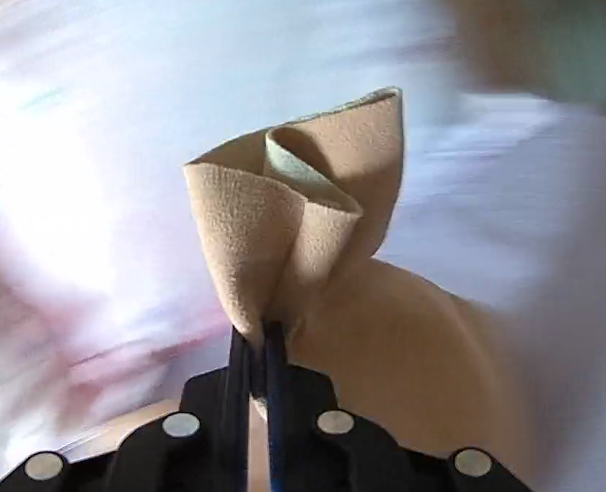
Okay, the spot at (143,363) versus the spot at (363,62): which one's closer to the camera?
The spot at (363,62)

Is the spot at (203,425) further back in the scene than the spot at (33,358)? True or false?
False

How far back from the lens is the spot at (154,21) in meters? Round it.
0.27m

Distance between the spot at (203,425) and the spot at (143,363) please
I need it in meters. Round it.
0.36m

